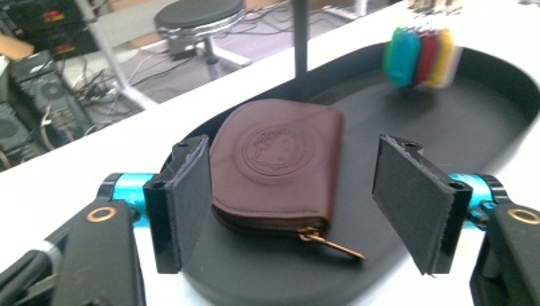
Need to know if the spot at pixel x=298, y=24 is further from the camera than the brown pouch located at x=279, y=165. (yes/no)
yes

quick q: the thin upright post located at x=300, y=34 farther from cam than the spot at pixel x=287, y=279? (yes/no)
yes

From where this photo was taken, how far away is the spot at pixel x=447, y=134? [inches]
about 8.9in

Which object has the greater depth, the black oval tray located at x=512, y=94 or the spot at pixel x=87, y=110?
the spot at pixel x=87, y=110

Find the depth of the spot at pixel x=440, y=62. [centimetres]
about 23.8cm

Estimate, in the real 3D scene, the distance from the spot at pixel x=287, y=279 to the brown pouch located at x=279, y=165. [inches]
about 2.6in

